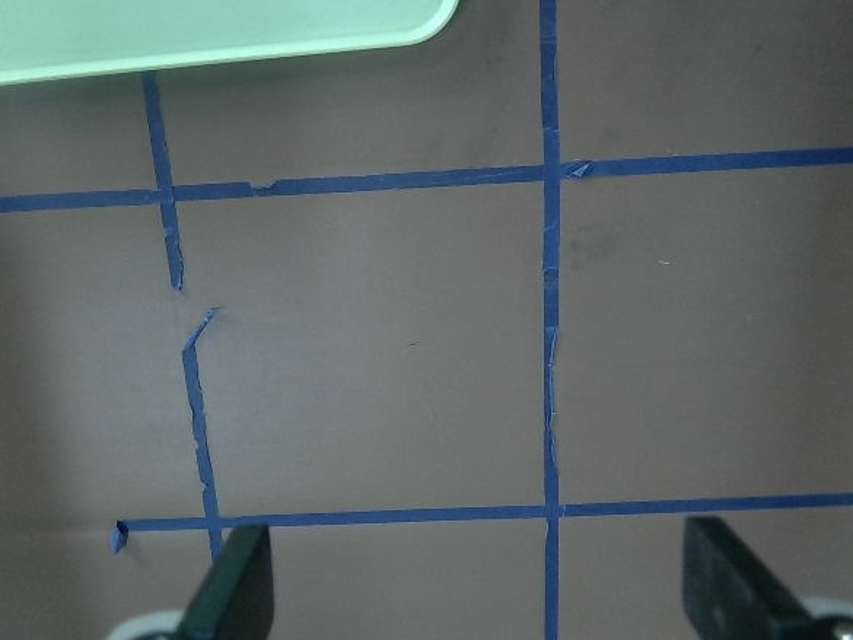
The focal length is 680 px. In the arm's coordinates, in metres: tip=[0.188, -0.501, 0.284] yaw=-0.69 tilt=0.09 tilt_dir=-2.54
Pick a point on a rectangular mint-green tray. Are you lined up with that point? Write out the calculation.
Rectangular mint-green tray: pixel (201, 8)
Going straight down, the gripper lands at: (454, 299)
Gap right in the picture ≈ -0.145 m
Gap up in the picture ≈ 0.180 m
Picture right, in the arm's axes = (cos(yaw), sin(yaw)) = (cos(-0.69), sin(-0.69)) = (0.771, -0.637)
Picture up, in the arm's axes = (-sin(yaw), cos(yaw)) = (0.637, 0.771)
Move = gap right × picture right + gap up × picture up = -0.145 × (0.771, -0.637) + 0.180 × (0.637, 0.771) = (0.003, 0.231) m
Goal = tip + move = (0.188, -0.501) + (0.003, 0.231) = (0.191, -0.270) m
Length of the move = √(0.003² + 0.231²) = 0.231 m
Lined up (within 0.02 m)? 0.231 ≥ 0.02, so no
